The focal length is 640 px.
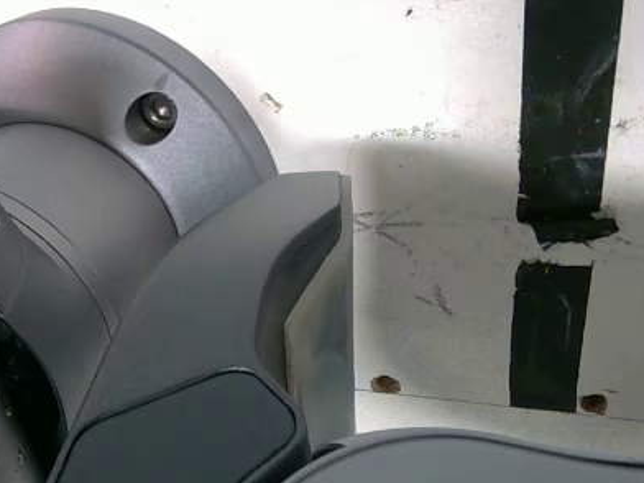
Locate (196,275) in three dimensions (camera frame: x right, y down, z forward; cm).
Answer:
(-1.8, 0.5, 9.0)

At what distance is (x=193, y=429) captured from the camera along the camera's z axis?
0.069 m

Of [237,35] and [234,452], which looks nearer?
[234,452]

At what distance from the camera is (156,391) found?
7.4 centimetres

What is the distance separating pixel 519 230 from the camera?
160 mm

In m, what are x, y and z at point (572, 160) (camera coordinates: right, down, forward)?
(0.058, -0.019, 0.148)

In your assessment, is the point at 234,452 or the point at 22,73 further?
the point at 22,73

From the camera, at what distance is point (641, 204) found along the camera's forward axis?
0.149 m

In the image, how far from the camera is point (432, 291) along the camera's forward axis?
0.177 m

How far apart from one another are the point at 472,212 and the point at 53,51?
109 mm

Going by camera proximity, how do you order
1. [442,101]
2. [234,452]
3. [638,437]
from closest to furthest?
[234,452] < [442,101] < [638,437]

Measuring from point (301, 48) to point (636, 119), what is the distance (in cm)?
7.6

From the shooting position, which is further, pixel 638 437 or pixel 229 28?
pixel 638 437

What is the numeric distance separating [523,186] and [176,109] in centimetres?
8.5

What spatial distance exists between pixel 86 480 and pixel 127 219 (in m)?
0.091

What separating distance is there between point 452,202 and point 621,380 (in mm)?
72

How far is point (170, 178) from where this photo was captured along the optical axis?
6.28 inches

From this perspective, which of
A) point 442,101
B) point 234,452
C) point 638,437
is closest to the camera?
point 234,452

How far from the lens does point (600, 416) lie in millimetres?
186

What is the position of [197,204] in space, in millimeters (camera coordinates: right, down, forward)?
(-31, -9, 161)

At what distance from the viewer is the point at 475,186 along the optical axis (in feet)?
0.516

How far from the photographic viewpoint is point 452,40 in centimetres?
14.1

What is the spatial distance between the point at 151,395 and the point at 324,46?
100mm
